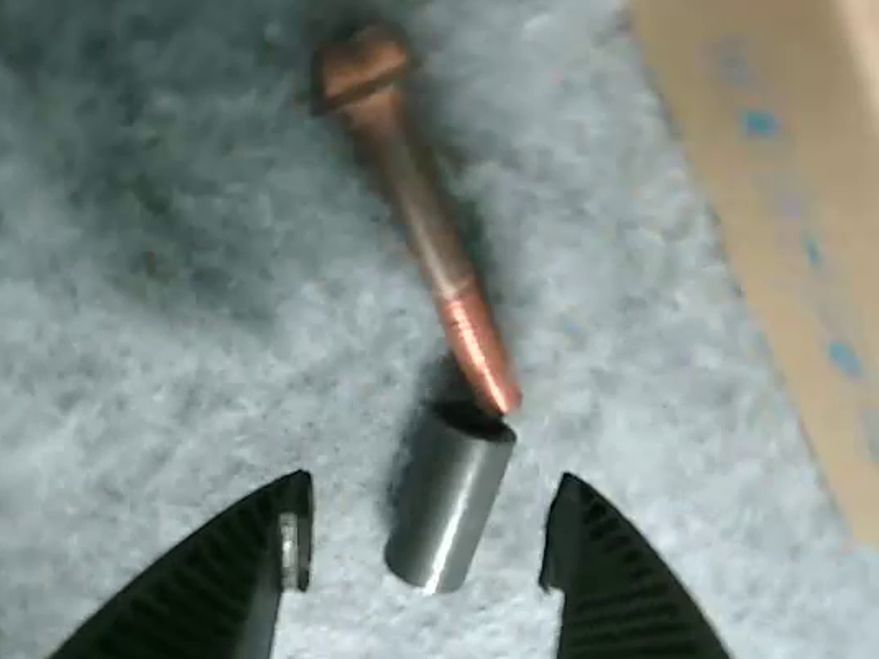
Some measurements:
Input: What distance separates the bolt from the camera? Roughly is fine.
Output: 5 in.
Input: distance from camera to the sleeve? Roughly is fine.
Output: 6 in.
